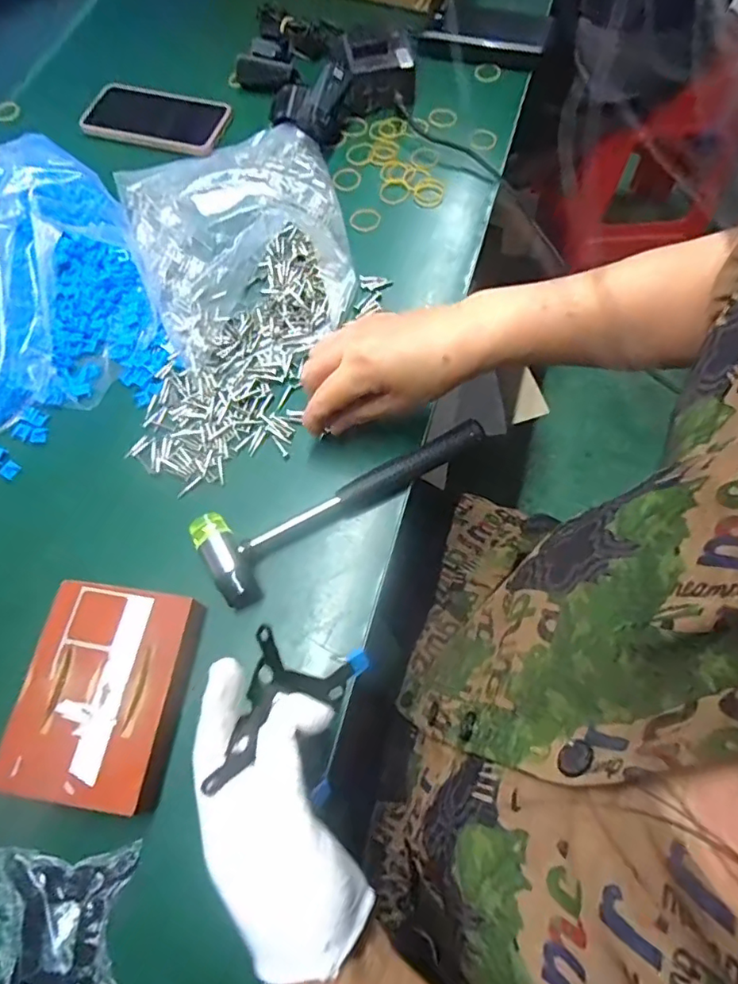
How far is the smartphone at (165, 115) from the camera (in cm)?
64.2
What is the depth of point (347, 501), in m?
0.432
